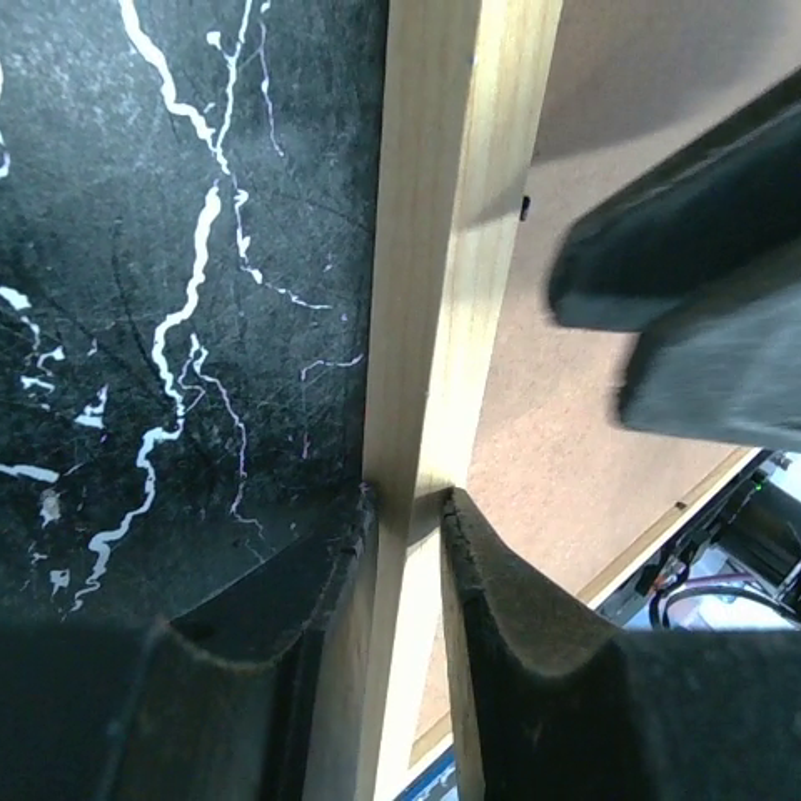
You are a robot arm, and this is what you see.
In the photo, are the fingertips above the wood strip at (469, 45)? No
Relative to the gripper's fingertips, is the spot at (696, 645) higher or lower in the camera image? Lower
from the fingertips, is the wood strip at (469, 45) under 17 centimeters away Yes
